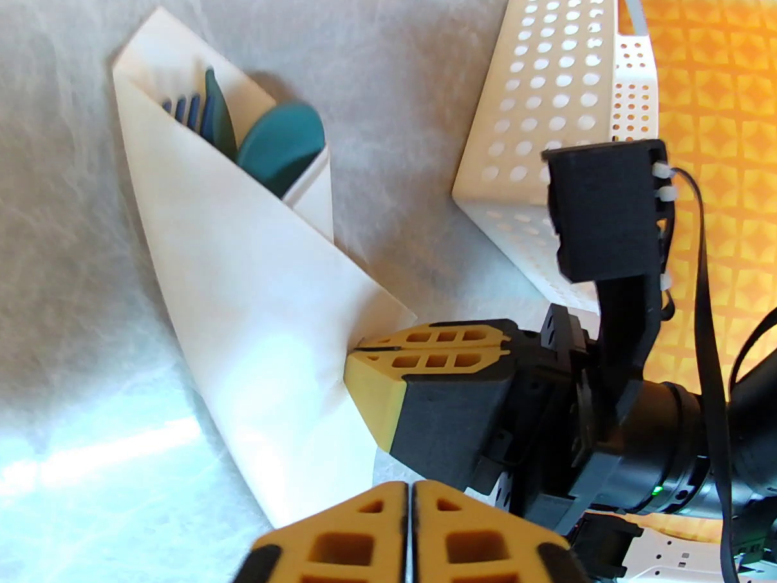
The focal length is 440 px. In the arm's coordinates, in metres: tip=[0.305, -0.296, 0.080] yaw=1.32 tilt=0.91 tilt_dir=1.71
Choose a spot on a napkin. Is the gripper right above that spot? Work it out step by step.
Napkin: at (268, 306)
Where the gripper would land: (229, 396)
Gap right in the picture ≈ 0.016 m
Gap up in the picture ≈ 0.027 m
Picture right, in the arm's axes = (cos(yaw), sin(yaw)) = (cos(1.32), sin(1.32)) = (0.248, 0.969)
Picture up, in the arm's axes = (-sin(yaw), cos(yaw)) = (-0.969, 0.248)
Move = gap right × picture right + gap up × picture up = 0.016 × (0.248, 0.969) + 0.027 × (-0.969, 0.248) = (-0.022, 0.022) m
New position = tip + move = (0.305, -0.296) + (-0.022, 0.022) = (0.283, -0.274) m
Distance to move = √((-0.022)² + 0.022²) = 0.031 m
Lined up (within 0.02 m)? 0.031 ≥ 0.02, so no
